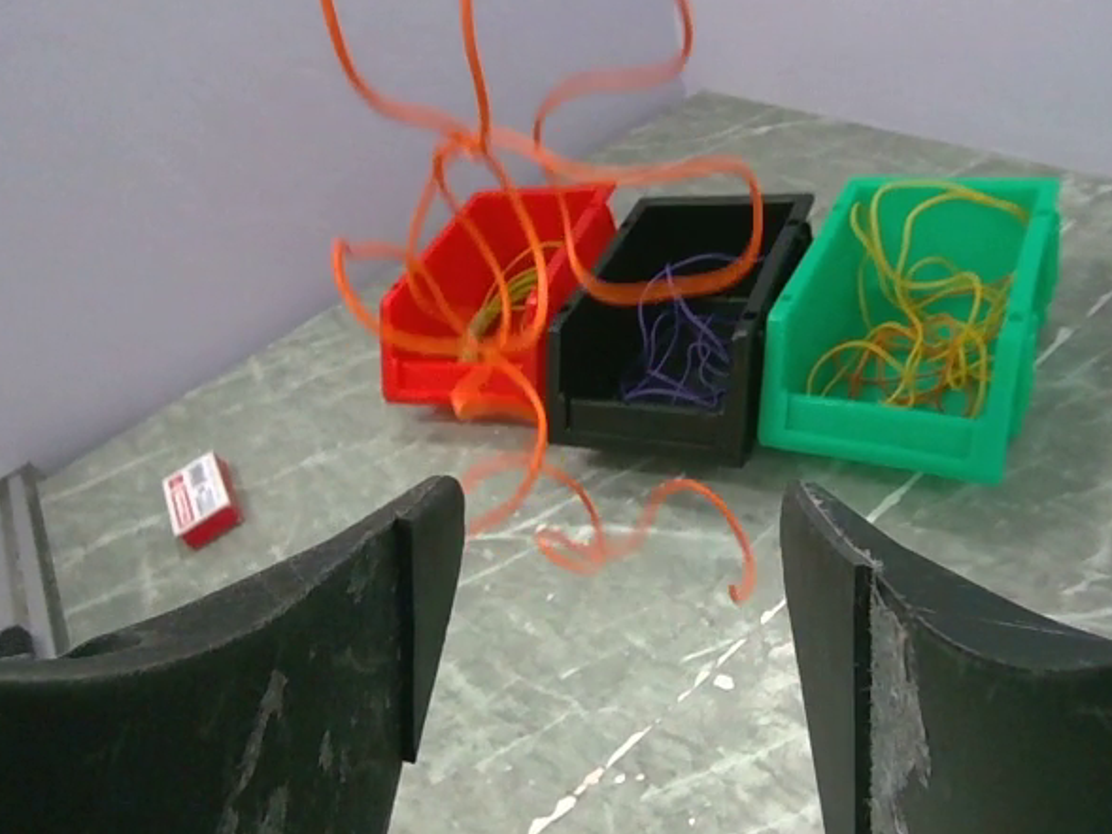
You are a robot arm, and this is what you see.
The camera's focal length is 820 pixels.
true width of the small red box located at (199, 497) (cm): 4.3
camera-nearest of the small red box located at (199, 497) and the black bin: black bin
